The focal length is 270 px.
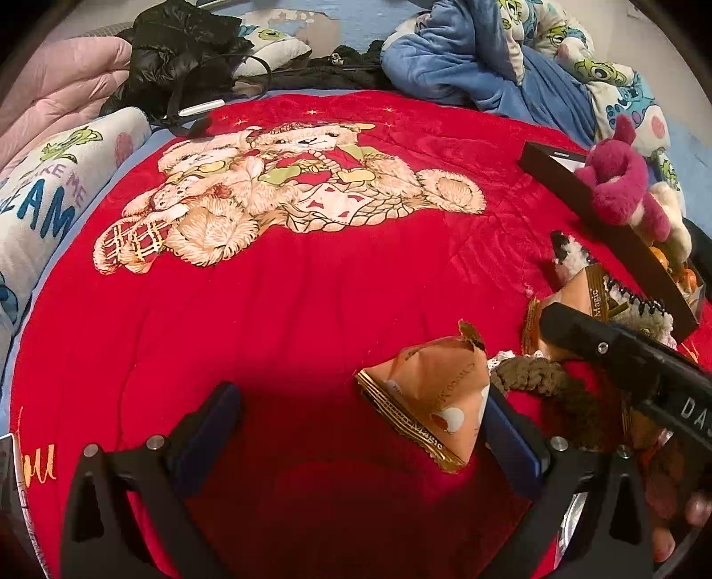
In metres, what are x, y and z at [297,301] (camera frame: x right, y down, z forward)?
(-0.028, -0.001, 0.129)

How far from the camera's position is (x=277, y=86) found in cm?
58.7

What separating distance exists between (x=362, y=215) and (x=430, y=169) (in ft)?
0.397

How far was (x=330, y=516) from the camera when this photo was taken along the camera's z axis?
0.075 m

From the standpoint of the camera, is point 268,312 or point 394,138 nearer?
point 268,312

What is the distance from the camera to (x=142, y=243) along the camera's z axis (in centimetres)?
14.9

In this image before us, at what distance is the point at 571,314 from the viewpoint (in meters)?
0.101

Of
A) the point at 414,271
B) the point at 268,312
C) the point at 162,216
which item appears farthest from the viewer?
the point at 162,216

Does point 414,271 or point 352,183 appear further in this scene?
point 352,183

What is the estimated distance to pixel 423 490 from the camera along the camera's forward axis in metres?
0.082

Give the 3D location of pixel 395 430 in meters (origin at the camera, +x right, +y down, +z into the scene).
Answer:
(0.015, 0.048, 0.097)

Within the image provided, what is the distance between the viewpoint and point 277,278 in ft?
0.447

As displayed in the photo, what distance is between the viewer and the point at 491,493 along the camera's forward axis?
8.0 centimetres

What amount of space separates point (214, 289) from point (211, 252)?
0.030 metres

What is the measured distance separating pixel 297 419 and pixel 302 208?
136 mm

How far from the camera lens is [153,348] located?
0.342ft

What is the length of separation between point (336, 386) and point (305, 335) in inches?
1.07
